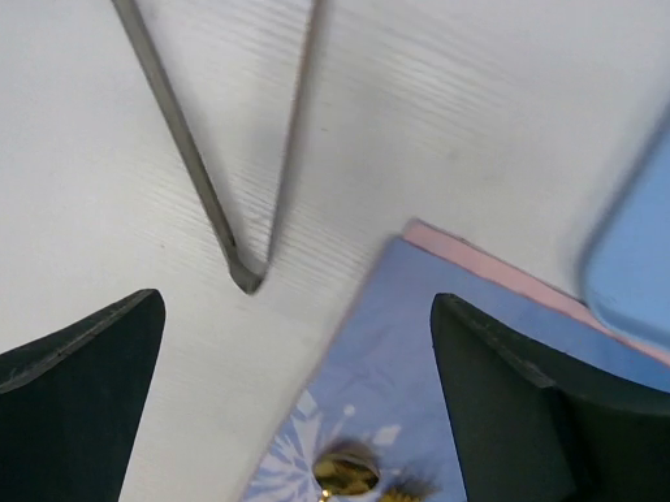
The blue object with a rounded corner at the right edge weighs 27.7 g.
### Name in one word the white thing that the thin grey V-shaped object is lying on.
Table

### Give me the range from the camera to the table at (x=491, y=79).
24.3 cm.

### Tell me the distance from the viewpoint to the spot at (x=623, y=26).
23.3 cm.

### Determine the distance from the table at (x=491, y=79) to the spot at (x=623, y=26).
6.2 cm.

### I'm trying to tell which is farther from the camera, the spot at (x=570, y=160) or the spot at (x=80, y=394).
The spot at (x=570, y=160).

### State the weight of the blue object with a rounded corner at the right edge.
The blue object at the right edge weighs 27.7 g.

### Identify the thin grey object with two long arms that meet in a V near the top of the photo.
It looks like a pair of tweezers.

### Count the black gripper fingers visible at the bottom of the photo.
There are two black gripper fingers.

